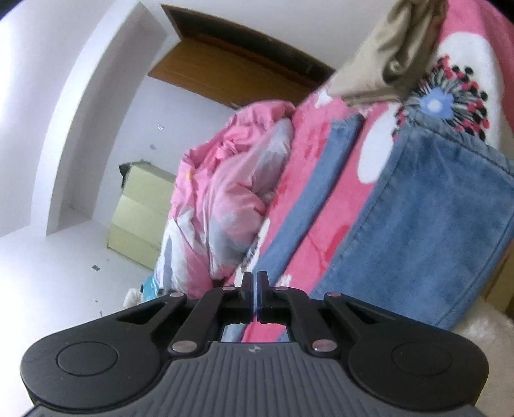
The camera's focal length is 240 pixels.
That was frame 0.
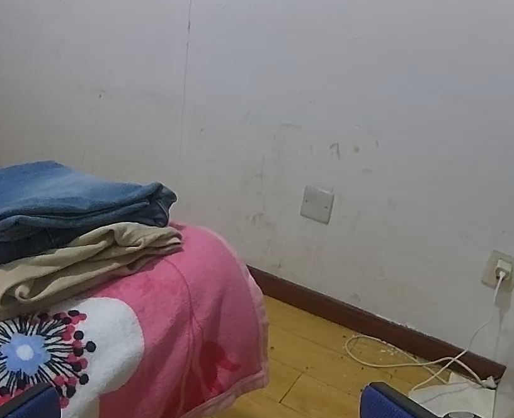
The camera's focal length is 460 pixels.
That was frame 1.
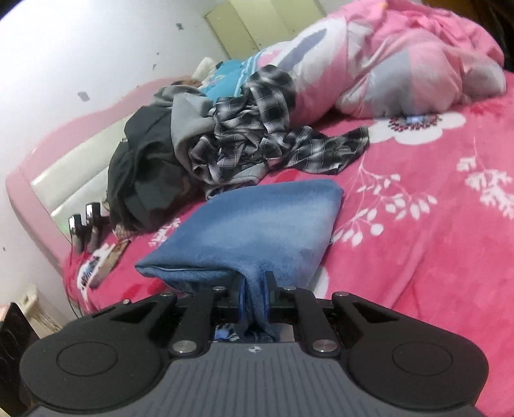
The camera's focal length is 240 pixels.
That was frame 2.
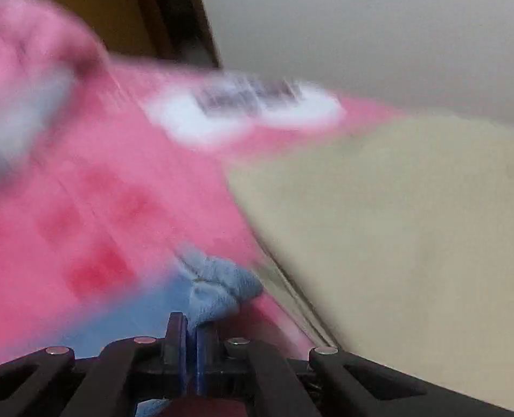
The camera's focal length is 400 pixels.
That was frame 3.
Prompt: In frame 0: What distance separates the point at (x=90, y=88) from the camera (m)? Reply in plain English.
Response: The depth of the point at (x=90, y=88) is 1.726 meters.

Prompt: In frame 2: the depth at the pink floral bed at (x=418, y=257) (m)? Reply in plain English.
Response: By my estimate, the pink floral bed at (x=418, y=257) is 0.170 meters from the camera.

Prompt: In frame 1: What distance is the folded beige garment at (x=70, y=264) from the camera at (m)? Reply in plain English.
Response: In camera coordinates, the folded beige garment at (x=70, y=264) has a depth of 0.423 meters.

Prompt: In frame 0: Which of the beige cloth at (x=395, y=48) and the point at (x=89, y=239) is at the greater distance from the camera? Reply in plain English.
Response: For the beige cloth at (x=395, y=48) versus the point at (x=89, y=239), the deeper object is the point at (x=89, y=239).

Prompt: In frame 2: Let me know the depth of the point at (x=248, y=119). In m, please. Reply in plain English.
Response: Measured from the camera, the point at (x=248, y=119) is 0.533 meters away.

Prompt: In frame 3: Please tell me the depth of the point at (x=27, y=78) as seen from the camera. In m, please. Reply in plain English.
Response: Measured from the camera, the point at (x=27, y=78) is 0.539 meters away.

